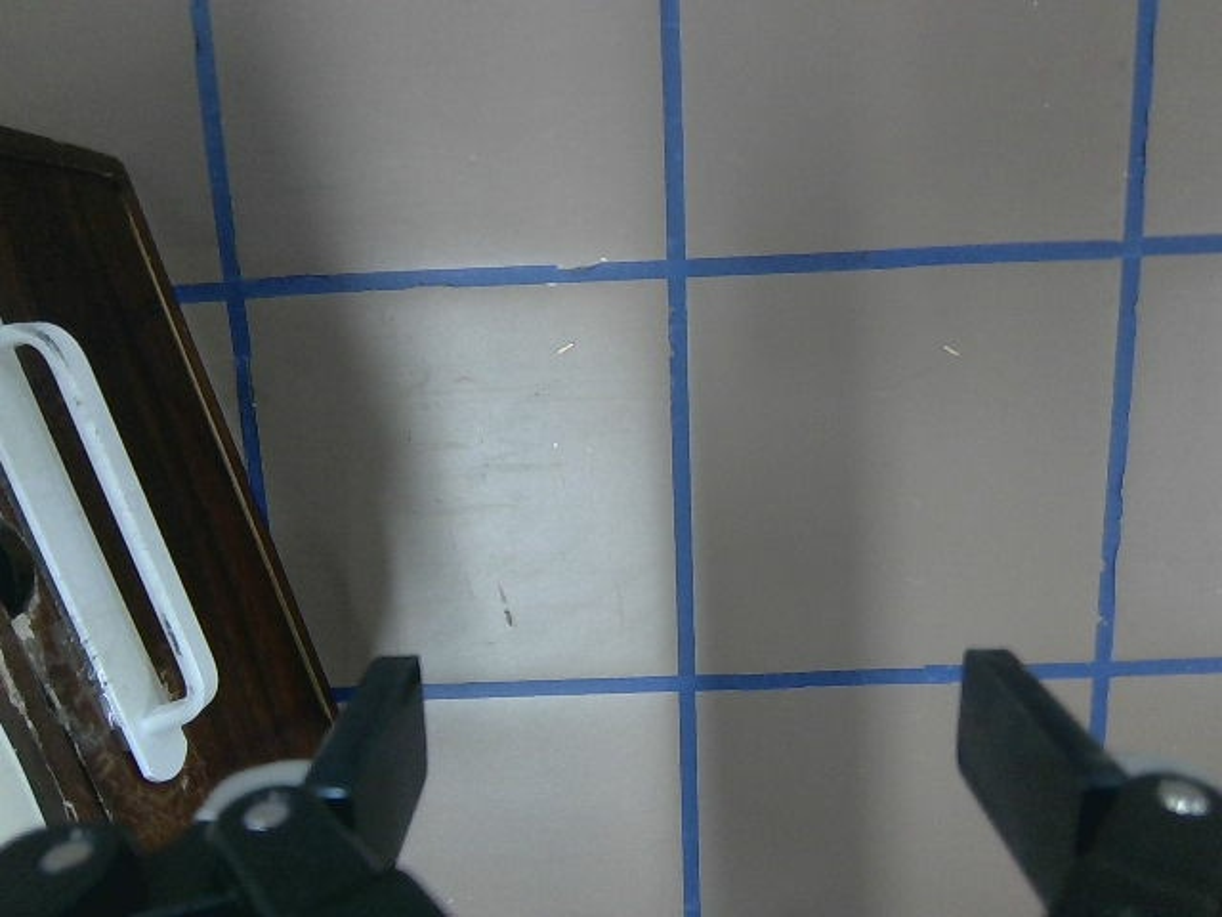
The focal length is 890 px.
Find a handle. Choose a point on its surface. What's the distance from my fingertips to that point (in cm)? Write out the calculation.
Where the fingertips would meet: pixel (689, 672), depth ≈ 15.9 cm
Handle: pixel (142, 707), depth ≈ 34.2 cm
Ahead = object depth − fingertip depth = 34.2 − 15.9 = 18.3 cm
Right of the fingertips ≈ -19.7 cm
Down from the fingertips ≈ 5.8 cm
Straight-line distance = √(ahead² + right² + down²) = √(18.3² + (-19.7)² + 5.8²) = 27.5 cm
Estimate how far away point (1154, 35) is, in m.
0.439
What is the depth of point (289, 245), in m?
0.463
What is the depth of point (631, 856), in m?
0.535
